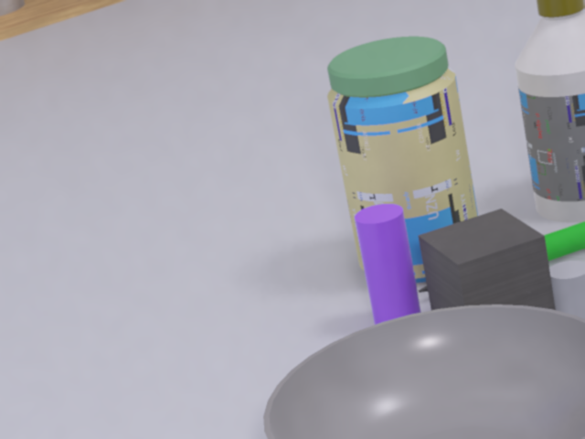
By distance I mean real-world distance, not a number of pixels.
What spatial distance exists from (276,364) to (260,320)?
0.216 ft

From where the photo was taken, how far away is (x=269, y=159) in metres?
1.350

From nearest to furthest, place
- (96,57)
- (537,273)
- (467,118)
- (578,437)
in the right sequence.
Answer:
1. (578,437)
2. (537,273)
3. (467,118)
4. (96,57)

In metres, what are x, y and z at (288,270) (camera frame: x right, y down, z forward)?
(-0.003, 0.034, 1.142)

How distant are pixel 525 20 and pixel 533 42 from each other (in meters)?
0.470

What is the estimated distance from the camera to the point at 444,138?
1052 millimetres

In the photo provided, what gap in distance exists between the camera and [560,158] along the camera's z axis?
3.642 feet

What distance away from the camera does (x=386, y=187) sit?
105.6 centimetres

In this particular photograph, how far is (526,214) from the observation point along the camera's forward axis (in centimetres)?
115.3

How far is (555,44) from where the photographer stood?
1092mm

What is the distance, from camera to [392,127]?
1.039 m

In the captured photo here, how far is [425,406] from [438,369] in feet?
0.075

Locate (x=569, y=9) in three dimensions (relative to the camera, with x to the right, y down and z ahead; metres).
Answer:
(0.175, -0.132, 1.089)

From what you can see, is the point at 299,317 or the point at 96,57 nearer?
the point at 299,317

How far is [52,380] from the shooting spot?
3.458ft

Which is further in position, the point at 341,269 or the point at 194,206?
the point at 194,206

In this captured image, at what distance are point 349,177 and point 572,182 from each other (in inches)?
5.94
